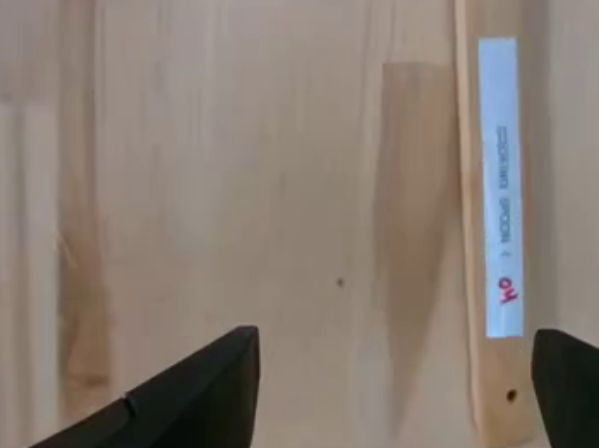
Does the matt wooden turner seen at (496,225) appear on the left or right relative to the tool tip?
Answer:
To bring the tool in line with the matt wooden turner seen at (496,225), nudge it right.
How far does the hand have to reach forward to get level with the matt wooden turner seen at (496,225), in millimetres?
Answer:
The matt wooden turner seen at (496,225) lies ahead of the gripper tips, along the gripper axis, by 70mm.
